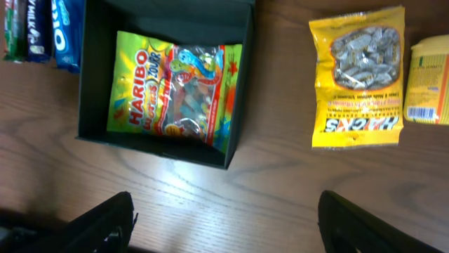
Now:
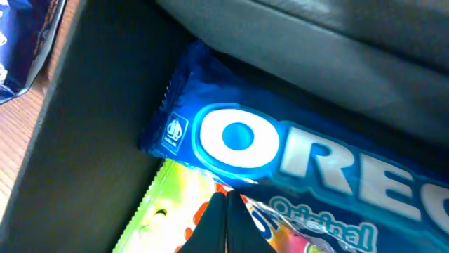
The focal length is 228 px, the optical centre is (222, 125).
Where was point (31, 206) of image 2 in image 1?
[84, 57]
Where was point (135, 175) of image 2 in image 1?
[110, 62]
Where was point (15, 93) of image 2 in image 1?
[48, 56]
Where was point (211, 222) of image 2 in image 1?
on the gripper
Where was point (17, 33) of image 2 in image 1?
[42, 29]
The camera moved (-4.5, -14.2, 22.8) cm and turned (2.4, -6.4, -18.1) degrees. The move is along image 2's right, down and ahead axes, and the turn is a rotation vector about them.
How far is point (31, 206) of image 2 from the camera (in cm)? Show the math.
In image 1: (84, 57)
Lens distortion: small
With the camera's turn undone = (84, 57) rotated by (-2.4, 6.4, 18.1) degrees = (142, 37)
Disparity in y = 37 - 206 = -169 px
Pixels from centre = 37 - 125 = -88 px
Depth = (focal length * move down - pixels from centre * move ahead) / disparity = (228 * (-14.2) - (-88) * 22.8) / (-169) = (-3237.6 - (-2006.4)) / (-169) = -1231.2 / (-169) = 7.3 cm
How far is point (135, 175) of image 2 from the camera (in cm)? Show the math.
In image 1: (110, 62)
Lens distortion: small
With the camera's turn undone = (110, 62) rotated by (-2.4, 6.4, 18.1) degrees = (163, 48)
Disparity in y = 48 - 175 = -127 px
Pixels from centre = 48 - 125 = -77 px
Depth = (focal length * move down - pixels from centre * move ahead) / disparity = (228 * (-14.2) - (-77) * 22.8) / (-127) = (-3237.6 - (-1755.6)) / (-127) = -1482 / (-127) = 11.7 cm
